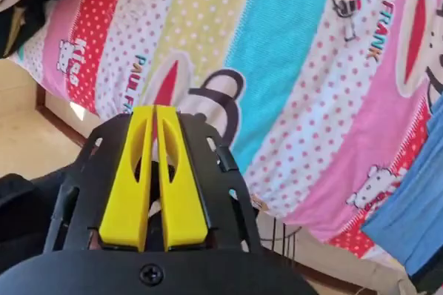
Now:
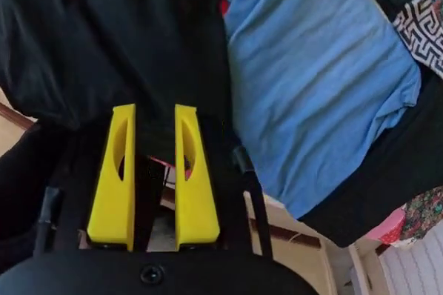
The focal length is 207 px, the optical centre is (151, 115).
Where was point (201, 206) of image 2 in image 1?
moved
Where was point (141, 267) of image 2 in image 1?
on the gripper
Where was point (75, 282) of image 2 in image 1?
on the gripper
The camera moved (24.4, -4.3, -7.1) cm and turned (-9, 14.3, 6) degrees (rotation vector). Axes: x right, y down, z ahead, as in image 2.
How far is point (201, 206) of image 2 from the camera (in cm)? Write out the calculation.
Match in image 1: it moved, so can't triangulate
Depth by eye: about 6.7 cm
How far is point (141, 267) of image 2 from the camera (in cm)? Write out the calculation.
Match in image 1: it moves with the camera, so can't triangulate
Depth by eye: about 4.6 cm
